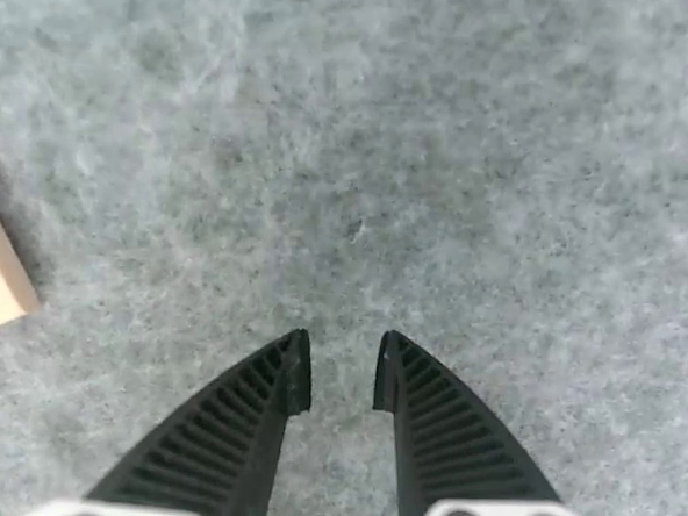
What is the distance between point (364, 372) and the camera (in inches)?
5.49

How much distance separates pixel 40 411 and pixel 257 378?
7.1 cm

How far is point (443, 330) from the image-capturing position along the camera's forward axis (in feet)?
0.454

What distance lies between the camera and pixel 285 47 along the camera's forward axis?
0.126 meters

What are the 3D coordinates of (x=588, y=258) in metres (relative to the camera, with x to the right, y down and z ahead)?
(0.064, 0.000, 0.136)

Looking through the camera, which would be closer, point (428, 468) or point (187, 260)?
point (428, 468)

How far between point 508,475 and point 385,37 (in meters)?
0.099

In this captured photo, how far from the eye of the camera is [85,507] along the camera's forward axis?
0.240ft

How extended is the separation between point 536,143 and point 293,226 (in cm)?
6.4

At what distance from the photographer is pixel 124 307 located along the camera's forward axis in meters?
0.135

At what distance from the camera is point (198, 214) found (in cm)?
13.2

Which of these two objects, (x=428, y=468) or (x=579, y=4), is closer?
(x=428, y=468)

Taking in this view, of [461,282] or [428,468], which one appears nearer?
[428,468]

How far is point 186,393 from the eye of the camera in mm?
139

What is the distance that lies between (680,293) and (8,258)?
17.1cm

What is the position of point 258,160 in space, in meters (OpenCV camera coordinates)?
(-0.021, -0.024, 0.130)

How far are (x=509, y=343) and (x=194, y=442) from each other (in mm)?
86

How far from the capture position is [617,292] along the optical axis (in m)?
0.138

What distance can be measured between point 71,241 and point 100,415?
4.7 centimetres

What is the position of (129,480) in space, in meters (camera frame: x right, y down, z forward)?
(-0.033, 0.034, 0.080)

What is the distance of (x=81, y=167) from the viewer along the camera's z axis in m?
0.129
